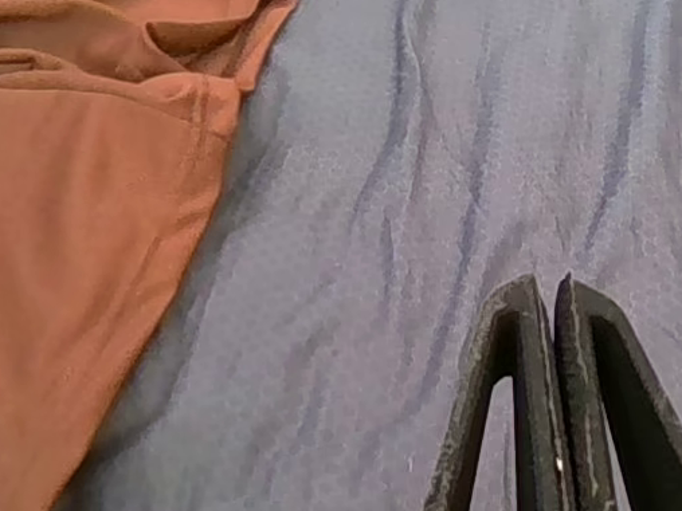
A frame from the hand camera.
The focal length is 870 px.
Input: Quick one: depth of pixel [626, 270] (inches)?
Output: 14.4 inches.
Input: Between pixel [666, 274] and pixel [577, 228], how far is it (inches)?
Output: They're about 1.8 inches apart.
Input: Please report how much more distance separates the camera from pixel [172, 306] than from pixel [212, 472]. (in inches)
Output: About 2.2 inches further away.
Input: Where along the depth axis is pixel [12, 496], counting from the camera (inches)?
Output: Roughly 14.0 inches.
Input: What distance separates pixel [666, 274] from the camera (inches)?
Output: Roughly 14.2 inches from the viewpoint.
Input: Is distance camera to pixel [577, 228] smaller than 30 inches? Reply YES or NO.
Output: YES
Input: What is the distance between pixel [172, 306] and pixel [212, 472], measured point to point (inches)?
Output: Straight line: 3.5 inches.
